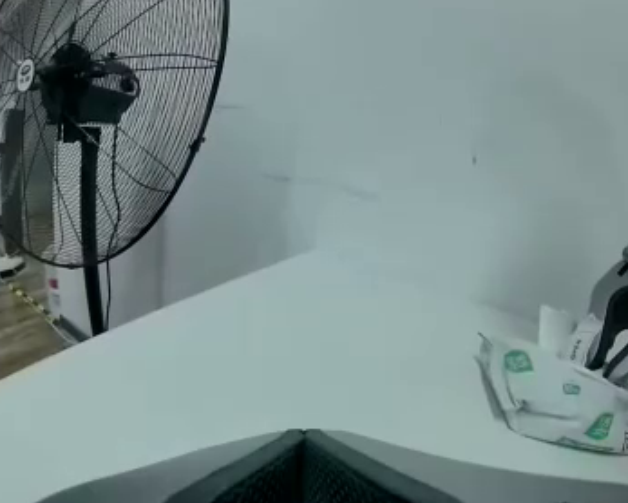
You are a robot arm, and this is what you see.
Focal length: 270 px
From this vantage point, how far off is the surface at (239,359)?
Approximately 16.5 cm
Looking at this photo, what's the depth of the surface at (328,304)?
Approximately 29.9 cm
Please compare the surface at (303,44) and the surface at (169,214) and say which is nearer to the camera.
The surface at (303,44)
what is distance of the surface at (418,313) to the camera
Approximately 33.7 cm
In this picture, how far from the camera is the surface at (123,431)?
Approximately 8.7 cm
